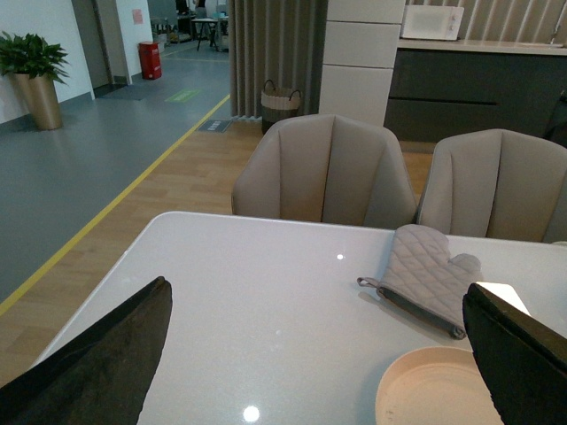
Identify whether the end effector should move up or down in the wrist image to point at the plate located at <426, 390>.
Down
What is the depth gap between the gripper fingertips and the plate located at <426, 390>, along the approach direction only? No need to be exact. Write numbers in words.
Eight inches
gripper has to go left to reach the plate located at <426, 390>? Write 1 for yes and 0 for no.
0
